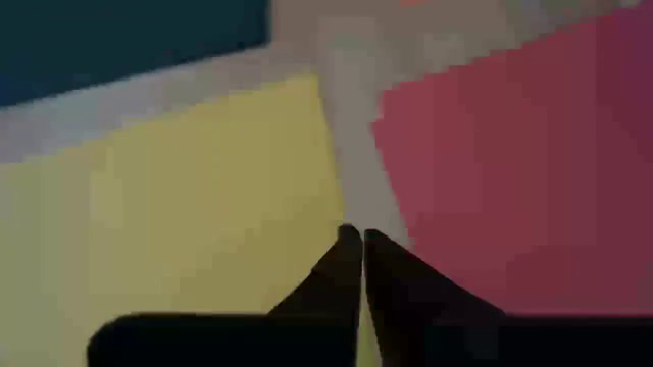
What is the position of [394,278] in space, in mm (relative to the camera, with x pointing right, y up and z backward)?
(14, -20, -72)

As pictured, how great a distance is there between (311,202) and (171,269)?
0.265 ft

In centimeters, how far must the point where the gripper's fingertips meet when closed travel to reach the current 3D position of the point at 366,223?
4.6

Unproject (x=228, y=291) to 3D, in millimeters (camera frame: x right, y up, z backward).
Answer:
(-49, -51, -160)

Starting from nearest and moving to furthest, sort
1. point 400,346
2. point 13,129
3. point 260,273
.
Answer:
point 400,346, point 260,273, point 13,129

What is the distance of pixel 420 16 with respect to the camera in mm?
181

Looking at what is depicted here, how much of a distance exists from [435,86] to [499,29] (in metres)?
0.046

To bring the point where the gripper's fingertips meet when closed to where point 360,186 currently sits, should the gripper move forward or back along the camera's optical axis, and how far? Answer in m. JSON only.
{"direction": "forward", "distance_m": 0.051}

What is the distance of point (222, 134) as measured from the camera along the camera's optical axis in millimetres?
186

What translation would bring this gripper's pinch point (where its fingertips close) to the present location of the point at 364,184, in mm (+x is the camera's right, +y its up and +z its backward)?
(7, 20, -51)

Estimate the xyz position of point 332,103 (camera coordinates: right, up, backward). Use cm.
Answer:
(0.1, 4.4, -17.6)

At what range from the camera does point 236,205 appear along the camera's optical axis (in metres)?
0.172

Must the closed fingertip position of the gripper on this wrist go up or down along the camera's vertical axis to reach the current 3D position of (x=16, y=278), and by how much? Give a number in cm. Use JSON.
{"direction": "down", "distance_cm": 3.4}

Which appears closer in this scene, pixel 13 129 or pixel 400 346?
pixel 400 346

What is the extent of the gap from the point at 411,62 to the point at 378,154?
54 mm

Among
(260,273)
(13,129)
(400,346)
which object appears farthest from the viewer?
(13,129)

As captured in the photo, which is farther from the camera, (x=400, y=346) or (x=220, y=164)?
(x=220, y=164)

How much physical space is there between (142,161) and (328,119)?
112 millimetres

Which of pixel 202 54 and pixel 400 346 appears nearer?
pixel 400 346

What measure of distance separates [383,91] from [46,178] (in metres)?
0.213

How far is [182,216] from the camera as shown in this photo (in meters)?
0.177

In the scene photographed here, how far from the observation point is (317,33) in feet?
0.625

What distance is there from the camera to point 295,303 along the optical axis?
0.198ft

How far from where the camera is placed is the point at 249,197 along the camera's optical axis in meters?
0.171

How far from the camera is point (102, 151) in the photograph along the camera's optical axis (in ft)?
0.662

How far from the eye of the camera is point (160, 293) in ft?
0.549

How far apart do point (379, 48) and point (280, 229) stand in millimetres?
111
